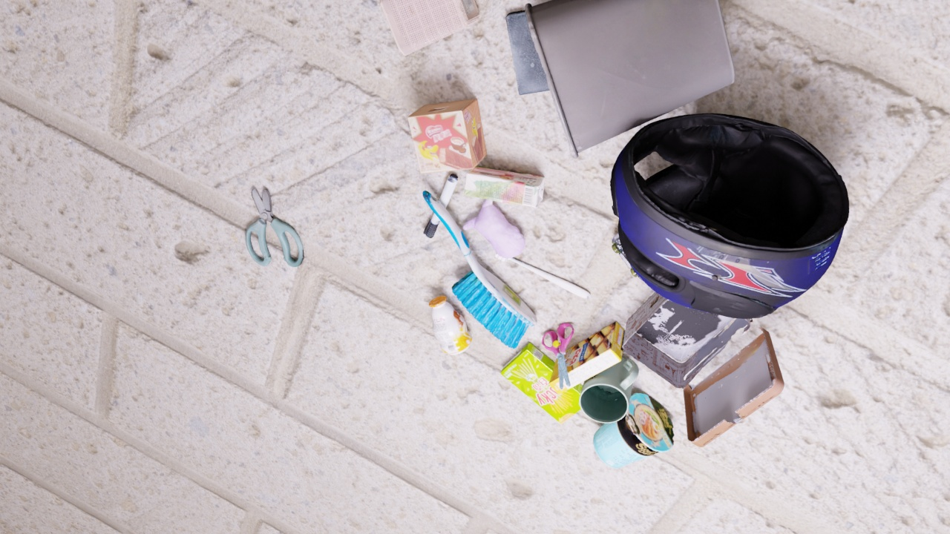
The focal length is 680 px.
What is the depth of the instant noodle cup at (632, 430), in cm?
123.0
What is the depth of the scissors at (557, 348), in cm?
117.8
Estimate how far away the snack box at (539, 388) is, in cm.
127.7
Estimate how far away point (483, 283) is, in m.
1.163
